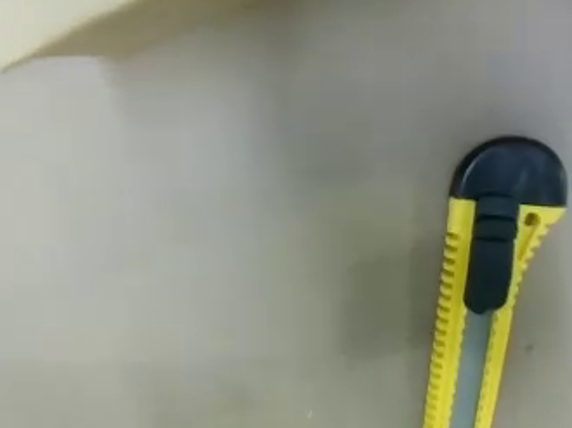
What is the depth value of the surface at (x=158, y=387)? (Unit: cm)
21.6 cm
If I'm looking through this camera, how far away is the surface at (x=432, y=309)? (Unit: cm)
20.2 cm
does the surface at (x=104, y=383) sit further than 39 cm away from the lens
No
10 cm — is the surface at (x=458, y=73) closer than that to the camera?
No
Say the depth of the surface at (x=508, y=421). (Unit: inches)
8.2 in
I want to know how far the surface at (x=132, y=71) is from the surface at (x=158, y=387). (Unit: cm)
10.9 cm
